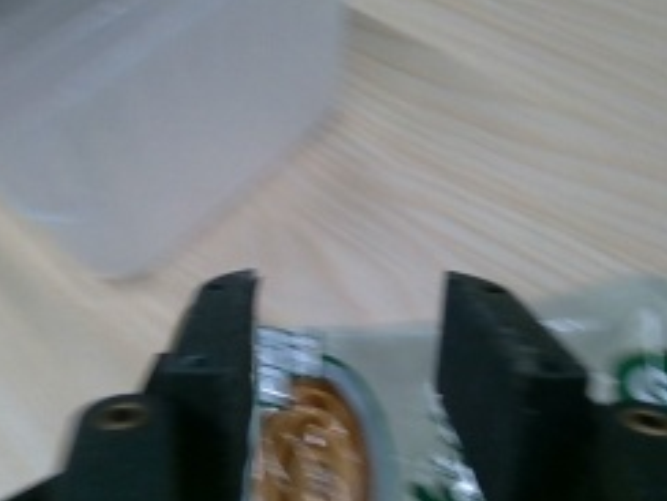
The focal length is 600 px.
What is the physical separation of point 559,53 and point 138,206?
19.1cm

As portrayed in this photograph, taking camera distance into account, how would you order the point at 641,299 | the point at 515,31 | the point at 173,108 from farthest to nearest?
the point at 515,31, the point at 641,299, the point at 173,108

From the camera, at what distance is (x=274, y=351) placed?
174 millimetres

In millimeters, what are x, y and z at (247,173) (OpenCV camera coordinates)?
(-33, -29, 226)

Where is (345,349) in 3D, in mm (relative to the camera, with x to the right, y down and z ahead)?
(3, 29, 173)

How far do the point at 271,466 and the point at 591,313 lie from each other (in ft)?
0.37

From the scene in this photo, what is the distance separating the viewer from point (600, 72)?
25.8 centimetres

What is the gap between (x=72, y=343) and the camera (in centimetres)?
20.1

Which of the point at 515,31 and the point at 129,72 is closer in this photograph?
the point at 129,72

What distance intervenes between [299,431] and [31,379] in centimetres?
9.9

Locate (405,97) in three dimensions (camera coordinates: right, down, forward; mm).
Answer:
(30, -64, 257)

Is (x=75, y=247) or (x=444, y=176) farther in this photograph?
(x=444, y=176)

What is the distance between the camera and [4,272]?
0.22 metres

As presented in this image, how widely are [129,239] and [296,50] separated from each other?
8.7 centimetres

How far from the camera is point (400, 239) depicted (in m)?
0.22

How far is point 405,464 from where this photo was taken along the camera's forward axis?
162 millimetres

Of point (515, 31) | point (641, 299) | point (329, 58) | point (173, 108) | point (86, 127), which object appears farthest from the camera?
point (515, 31)

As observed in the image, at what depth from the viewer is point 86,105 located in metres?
0.15

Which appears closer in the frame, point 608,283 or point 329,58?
point 608,283

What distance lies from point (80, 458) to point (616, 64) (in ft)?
0.88

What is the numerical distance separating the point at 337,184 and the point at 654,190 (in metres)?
0.11

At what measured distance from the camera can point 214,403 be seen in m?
0.07

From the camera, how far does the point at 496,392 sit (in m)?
0.08
